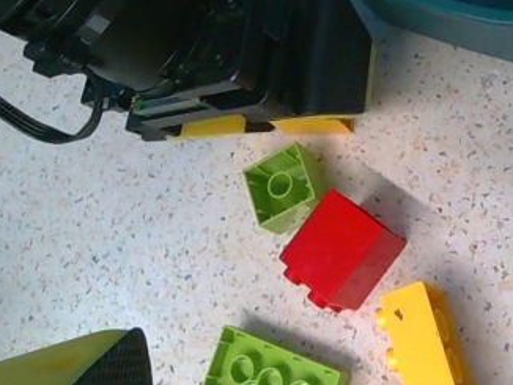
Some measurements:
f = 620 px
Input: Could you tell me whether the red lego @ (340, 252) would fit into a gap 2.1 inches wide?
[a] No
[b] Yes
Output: [b]
